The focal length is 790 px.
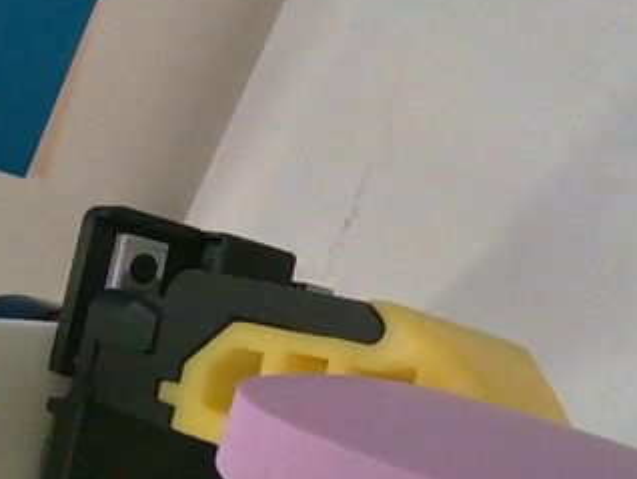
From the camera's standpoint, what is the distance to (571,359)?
0.42 meters

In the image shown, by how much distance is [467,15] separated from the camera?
53.1 cm

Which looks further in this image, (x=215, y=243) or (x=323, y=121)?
(x=323, y=121)

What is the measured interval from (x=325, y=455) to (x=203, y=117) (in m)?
0.73

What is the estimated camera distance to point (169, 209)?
79.2 centimetres

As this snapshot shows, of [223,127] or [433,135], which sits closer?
[433,135]

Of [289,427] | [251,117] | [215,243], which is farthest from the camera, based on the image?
[251,117]

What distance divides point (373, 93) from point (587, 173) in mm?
195

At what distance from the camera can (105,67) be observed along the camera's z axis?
2.277ft

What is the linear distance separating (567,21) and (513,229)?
0.13 meters

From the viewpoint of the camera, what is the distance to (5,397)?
14.2 cm

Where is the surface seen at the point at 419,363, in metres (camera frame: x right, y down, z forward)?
(0.014, 0.017, 0.107)

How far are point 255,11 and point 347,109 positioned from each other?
0.20 metres

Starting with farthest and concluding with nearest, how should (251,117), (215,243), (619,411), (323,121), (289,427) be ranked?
(251,117)
(323,121)
(619,411)
(215,243)
(289,427)

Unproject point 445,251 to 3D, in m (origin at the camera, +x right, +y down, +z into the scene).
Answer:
(0.080, 0.008, 0.498)

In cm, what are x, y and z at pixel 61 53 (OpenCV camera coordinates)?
(-21.6, -15.6, 66.9)

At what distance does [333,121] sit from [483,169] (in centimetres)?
15.6

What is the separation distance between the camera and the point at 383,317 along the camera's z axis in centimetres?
11.2

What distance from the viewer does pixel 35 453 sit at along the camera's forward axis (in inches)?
5.76

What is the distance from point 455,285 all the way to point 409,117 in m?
0.13

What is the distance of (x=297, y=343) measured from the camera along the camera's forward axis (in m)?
0.12

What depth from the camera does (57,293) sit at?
767mm
